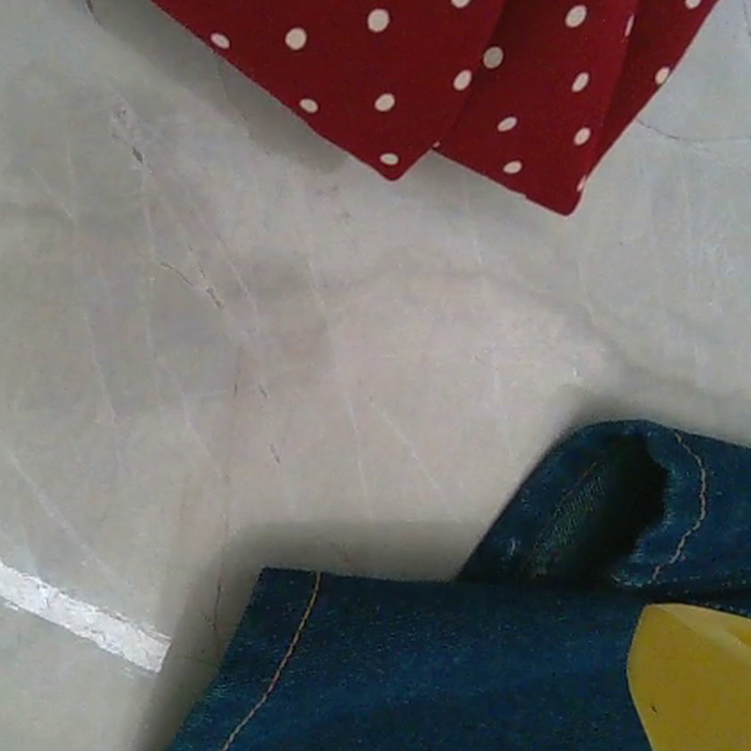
From the fingertips, how far forward (along the gripper axis) is the white strip at (x=25, y=591) in cm?
=> around 5.3 cm
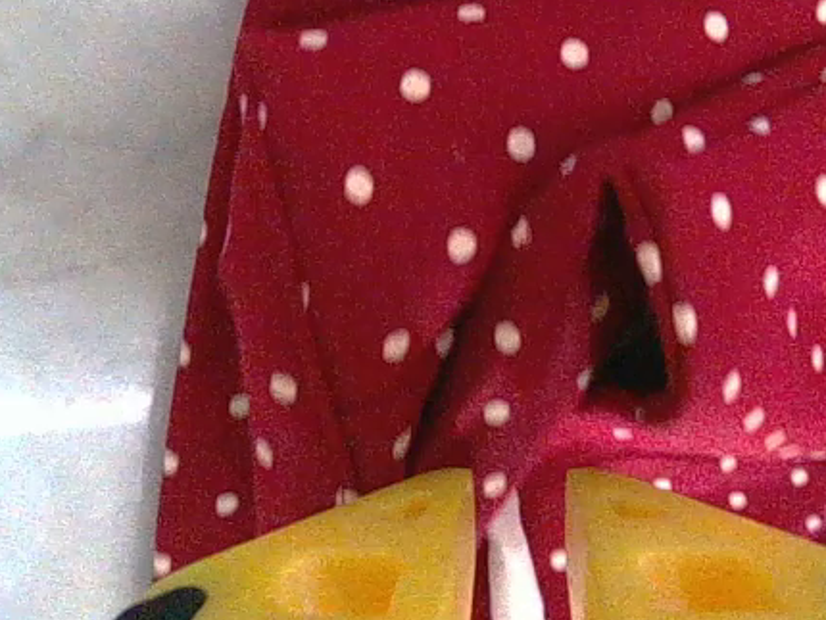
From the fingertips, how far forward (along the gripper axis) is the cloth at (x=682, y=135) in cm?
=> around 1.5 cm
